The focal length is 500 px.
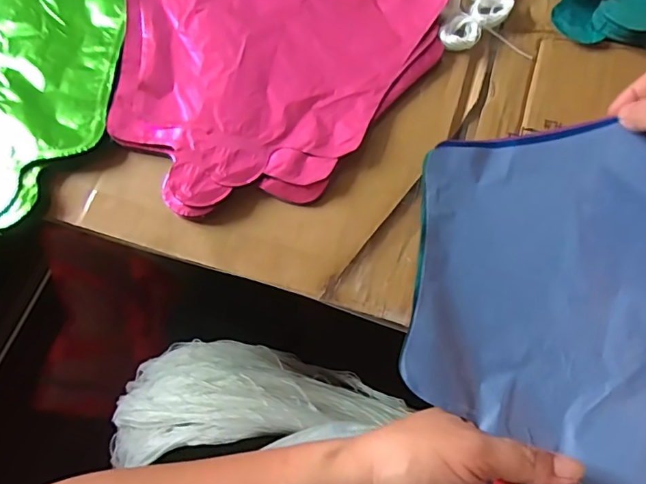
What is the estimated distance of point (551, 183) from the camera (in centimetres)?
32.8

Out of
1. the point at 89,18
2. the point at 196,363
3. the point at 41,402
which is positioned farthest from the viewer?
the point at 41,402

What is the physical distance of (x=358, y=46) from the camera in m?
0.376

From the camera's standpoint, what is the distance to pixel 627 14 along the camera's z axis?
353 mm

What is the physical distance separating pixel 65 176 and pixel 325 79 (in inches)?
7.77

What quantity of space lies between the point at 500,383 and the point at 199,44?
0.324 metres

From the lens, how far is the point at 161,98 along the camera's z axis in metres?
0.374

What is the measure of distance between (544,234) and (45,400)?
2.295 feet

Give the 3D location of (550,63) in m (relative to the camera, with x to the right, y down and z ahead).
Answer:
(0.170, -0.133, 0.360)

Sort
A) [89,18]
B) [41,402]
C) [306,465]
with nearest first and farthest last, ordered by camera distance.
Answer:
[306,465] < [89,18] < [41,402]

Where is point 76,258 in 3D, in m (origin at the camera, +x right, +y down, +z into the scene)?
(-0.350, 0.024, 0.751)

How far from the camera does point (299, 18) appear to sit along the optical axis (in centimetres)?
39.3

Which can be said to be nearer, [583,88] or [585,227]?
[585,227]

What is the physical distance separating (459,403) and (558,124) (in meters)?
0.207

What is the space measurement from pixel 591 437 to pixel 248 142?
28.2cm

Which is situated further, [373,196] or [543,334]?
[373,196]

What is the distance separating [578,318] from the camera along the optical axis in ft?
0.982

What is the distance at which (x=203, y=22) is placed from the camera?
398mm

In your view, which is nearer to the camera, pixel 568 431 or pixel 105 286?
pixel 568 431

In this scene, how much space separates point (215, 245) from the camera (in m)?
0.340

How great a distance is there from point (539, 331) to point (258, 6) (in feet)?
1.042

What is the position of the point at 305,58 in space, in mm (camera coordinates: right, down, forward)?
(-13, -138, 379)

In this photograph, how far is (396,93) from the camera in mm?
362
